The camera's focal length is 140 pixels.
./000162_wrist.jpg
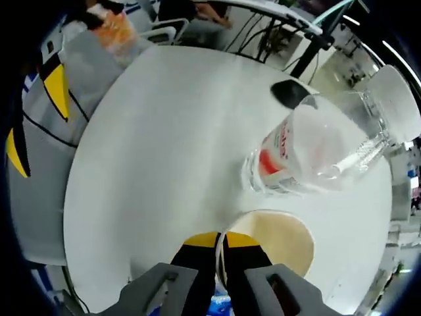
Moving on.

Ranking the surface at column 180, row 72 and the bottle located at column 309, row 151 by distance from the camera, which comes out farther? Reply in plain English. The more distant is the surface at column 180, row 72.
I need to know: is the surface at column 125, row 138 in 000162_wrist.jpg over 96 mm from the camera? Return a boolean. True
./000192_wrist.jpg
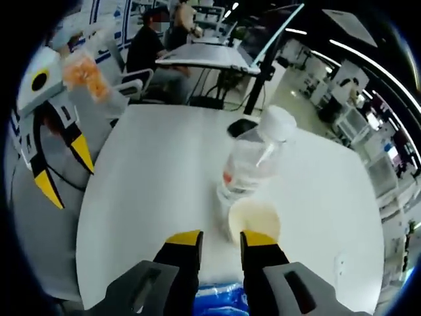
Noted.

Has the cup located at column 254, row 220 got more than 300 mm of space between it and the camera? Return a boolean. False
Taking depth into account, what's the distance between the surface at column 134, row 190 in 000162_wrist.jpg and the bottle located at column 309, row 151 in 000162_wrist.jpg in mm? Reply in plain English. approx 177 mm
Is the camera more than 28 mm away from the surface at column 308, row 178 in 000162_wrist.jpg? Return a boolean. True
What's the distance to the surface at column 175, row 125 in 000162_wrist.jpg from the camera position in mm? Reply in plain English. 176 mm from the camera.
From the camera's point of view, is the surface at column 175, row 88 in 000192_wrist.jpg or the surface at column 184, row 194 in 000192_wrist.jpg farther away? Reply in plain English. That's the surface at column 175, row 88 in 000192_wrist.jpg.
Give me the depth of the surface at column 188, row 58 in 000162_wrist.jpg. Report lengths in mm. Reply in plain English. Approximately 218 mm.
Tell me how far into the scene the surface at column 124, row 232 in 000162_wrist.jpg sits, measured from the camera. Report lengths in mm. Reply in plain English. Its depth is about 131 mm.
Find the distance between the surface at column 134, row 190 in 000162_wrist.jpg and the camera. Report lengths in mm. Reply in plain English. Estimated at 147 mm.
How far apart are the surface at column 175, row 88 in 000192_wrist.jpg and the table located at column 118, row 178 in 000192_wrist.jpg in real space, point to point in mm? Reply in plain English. Best guess: 1275 mm.
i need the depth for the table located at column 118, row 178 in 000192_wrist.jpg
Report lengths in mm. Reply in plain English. The depth is 218 mm.
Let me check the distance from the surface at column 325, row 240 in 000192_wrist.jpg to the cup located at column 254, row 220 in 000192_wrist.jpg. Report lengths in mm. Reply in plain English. ~250 mm
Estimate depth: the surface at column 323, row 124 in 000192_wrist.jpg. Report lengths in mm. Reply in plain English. About 2378 mm from the camera.
